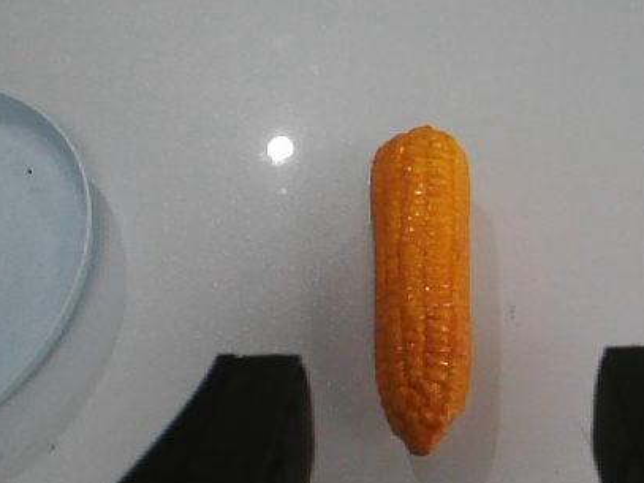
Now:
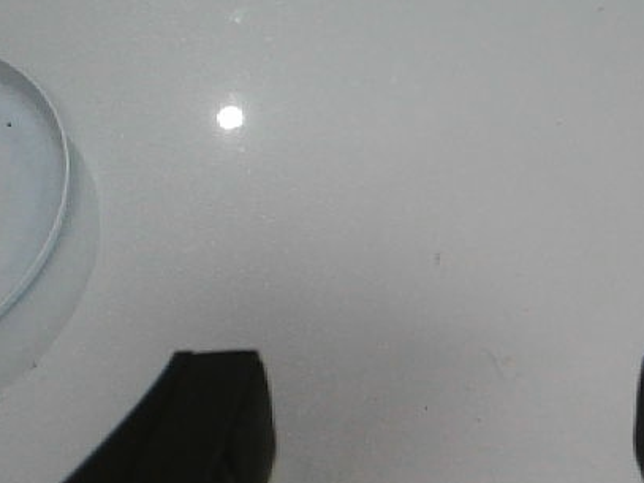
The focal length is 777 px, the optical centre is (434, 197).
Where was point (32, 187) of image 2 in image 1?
[53, 240]
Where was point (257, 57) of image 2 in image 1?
[299, 87]
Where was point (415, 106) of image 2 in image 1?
[478, 135]
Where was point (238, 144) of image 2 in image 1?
[279, 186]
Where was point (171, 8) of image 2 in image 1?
[205, 37]
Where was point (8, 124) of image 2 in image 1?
[28, 170]
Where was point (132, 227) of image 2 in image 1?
[162, 282]
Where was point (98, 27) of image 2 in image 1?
[126, 61]
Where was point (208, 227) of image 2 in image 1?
[247, 280]
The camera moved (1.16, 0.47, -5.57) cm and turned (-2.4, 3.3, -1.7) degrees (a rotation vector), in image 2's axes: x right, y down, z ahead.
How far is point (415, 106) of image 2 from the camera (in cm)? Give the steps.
In image 1: (478, 135)
Lens distortion: small
With the camera's turn undone = (478, 135) rotated by (2.4, -3.3, 1.7) degrees = (436, 103)
Shift in x = 436 - 415 = 21 px
Pixels from centre = 436 - 434 = 2 px
Depth = (focal length × move right - pixels from centre × move ahead) / shift = (777 × 1.16 - 2 × (-5.57)) / 21 = (901.32 - (-11.14)) / 21 = 912.46 / 21 = 43.5 cm
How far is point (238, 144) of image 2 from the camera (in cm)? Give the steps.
In image 1: (279, 186)
Lens distortion: small
With the camera's turn undone = (279, 186) rotated by (2.4, -3.3, 1.7) degrees = (232, 148)
Shift in x = 232 - 238 = -6 px, too small to triangulate
Depth ≈ 42.5 cm
